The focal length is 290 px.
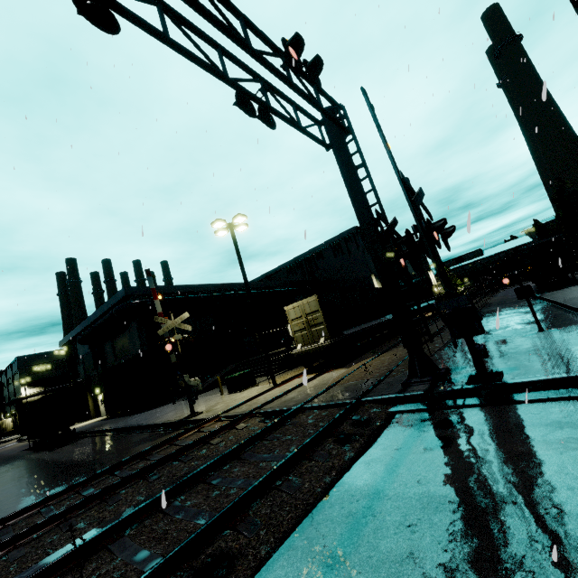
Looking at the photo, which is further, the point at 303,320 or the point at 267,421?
the point at 303,320

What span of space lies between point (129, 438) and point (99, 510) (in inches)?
389

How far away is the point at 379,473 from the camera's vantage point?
4.53 metres

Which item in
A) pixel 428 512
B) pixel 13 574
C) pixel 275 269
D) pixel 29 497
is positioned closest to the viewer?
pixel 428 512

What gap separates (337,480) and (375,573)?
6.32 ft

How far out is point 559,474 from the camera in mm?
3369

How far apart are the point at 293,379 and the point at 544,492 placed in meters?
13.2

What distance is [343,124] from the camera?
9078 millimetres

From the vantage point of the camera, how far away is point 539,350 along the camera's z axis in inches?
295

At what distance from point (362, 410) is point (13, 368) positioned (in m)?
83.5

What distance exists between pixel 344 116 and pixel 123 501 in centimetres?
1219

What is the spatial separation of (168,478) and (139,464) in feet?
8.21

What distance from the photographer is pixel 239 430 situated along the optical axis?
9375 mm

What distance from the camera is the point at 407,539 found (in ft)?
10.2

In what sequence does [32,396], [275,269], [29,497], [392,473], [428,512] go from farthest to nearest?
[32,396]
[275,269]
[29,497]
[392,473]
[428,512]

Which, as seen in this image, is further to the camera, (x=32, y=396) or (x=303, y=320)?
(x=32, y=396)

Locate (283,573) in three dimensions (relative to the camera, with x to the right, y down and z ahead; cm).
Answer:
(-6, 310, 316)

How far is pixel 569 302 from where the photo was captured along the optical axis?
13797mm

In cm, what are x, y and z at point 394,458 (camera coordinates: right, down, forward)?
(177, 285, 486)

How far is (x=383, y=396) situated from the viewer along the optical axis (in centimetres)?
752

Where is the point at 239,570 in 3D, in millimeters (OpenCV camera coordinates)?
(-569, 3253, 3342)

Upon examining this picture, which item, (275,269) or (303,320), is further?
(275,269)

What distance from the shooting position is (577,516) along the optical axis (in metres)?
2.77
